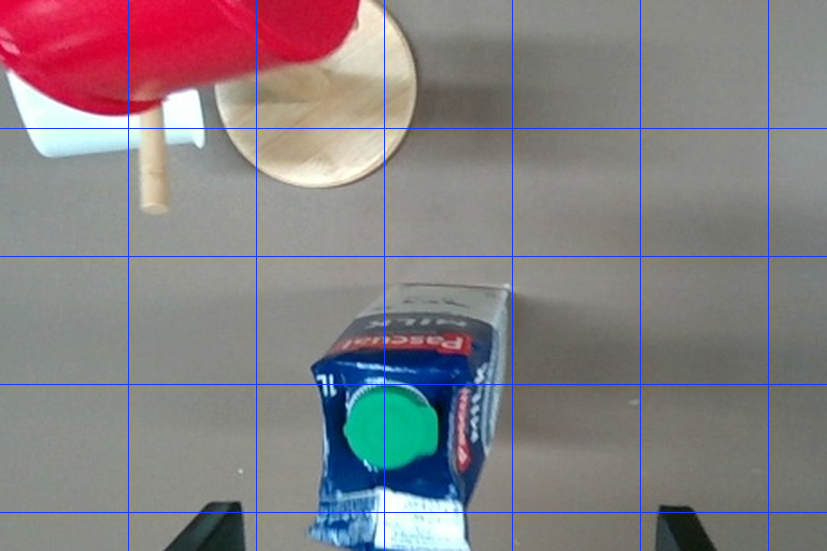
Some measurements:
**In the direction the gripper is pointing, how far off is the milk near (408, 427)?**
10 cm

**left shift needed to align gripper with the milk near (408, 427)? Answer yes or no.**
Yes

